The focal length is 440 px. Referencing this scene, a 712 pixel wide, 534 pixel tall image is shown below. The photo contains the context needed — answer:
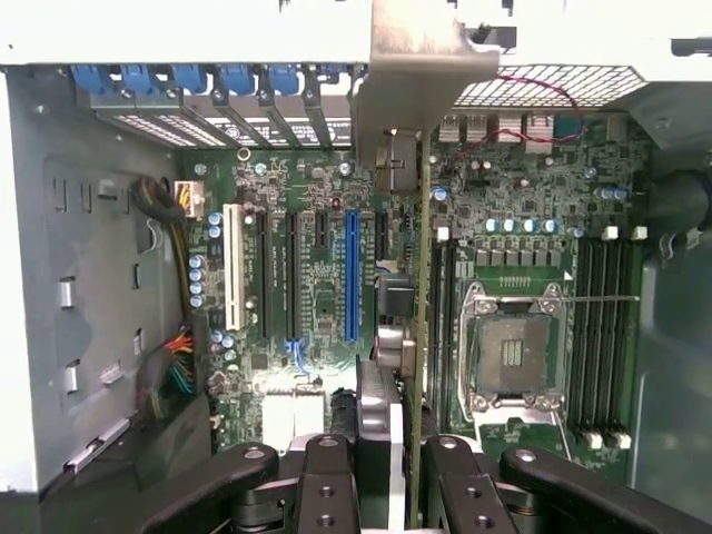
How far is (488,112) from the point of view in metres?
0.271

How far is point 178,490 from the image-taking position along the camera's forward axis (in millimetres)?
85

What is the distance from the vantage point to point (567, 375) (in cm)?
31.6

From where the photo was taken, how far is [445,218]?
11.93 inches

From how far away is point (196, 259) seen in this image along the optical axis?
302mm

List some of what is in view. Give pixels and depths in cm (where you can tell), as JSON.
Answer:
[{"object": "gpu", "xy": [418, 279]}, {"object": "processor socket", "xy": [513, 350], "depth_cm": 31.4}]

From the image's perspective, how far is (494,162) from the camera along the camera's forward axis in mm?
301

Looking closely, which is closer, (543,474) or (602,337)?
(543,474)

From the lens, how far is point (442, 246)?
0.301 meters

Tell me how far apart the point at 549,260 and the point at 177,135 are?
9.97 inches

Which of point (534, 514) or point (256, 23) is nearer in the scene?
point (534, 514)

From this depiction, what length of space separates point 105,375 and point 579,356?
30.1 centimetres

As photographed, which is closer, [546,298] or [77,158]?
[77,158]

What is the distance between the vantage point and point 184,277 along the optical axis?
12.08 inches

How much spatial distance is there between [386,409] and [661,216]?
269mm

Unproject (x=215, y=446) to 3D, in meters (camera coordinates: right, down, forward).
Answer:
(-0.103, 0.129, 0.322)

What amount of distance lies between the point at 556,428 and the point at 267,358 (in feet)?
0.713

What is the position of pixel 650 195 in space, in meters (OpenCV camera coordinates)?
(0.203, -0.053, 0.298)
